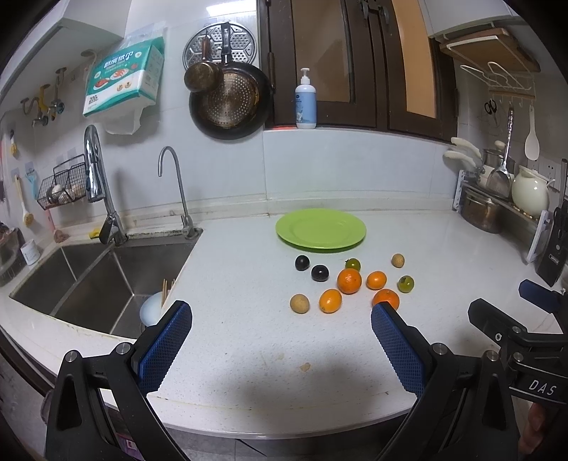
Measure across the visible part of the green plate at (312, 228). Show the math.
Real size ≈ 21.6 cm
Edge pixels: (276, 229), (365, 229)
Apparent size = 365 − 276 = 89 px
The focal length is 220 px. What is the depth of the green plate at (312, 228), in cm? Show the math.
Distance from the camera = focal length × real size ÷ apparent size = 220 × 21.6 ÷ 89 = 53.4 cm
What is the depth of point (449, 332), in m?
0.231
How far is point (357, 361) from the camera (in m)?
0.224
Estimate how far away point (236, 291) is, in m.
0.353
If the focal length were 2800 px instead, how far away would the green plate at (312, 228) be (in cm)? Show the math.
Distance from the camera = focal length × real size ÷ apparent size = 2800 × 21.6 ÷ 89 = 679.6 cm
